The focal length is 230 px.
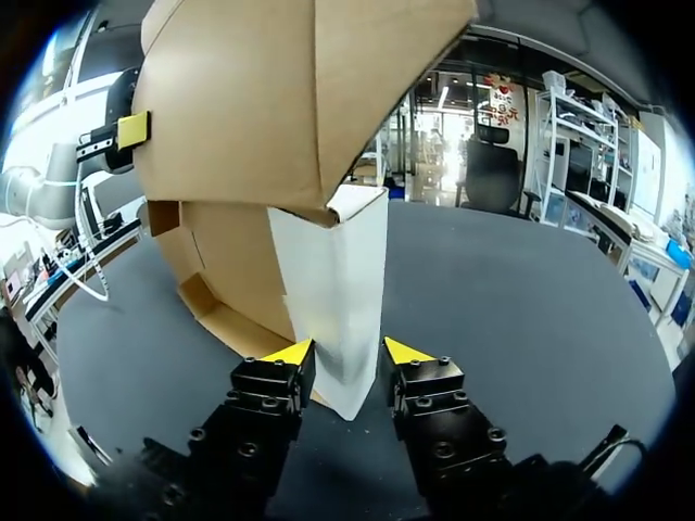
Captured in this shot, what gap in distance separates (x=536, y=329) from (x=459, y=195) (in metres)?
1.54

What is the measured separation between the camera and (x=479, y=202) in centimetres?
152.7

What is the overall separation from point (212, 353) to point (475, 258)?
13.18 inches

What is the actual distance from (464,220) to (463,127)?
3457 mm

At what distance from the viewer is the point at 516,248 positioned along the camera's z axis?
30.6 centimetres

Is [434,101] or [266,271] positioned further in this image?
[434,101]

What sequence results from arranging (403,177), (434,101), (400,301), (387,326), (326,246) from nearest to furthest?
(326,246) → (387,326) → (400,301) → (403,177) → (434,101)

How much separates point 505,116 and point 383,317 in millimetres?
3179

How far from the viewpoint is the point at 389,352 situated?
9.5 cm

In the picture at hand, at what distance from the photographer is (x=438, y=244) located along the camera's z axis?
1.070ft

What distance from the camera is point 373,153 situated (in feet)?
7.65

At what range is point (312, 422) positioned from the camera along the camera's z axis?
12.4 centimetres

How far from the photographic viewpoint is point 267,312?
179 mm

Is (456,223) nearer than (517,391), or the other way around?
(517,391)

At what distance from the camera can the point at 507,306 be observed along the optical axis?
0.656 ft

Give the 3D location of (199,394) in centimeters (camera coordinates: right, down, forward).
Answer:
(-12.3, 10.9, 13.2)

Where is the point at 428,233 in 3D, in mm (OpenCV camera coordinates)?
(128, -44, 358)

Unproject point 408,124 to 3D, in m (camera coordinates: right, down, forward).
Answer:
(0.711, -1.653, 2.353)

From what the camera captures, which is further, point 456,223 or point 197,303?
point 456,223

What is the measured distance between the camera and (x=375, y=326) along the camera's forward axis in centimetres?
10.1

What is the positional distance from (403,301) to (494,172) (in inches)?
70.71

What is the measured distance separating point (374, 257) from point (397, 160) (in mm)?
2700

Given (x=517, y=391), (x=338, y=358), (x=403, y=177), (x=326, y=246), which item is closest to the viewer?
(x=326, y=246)
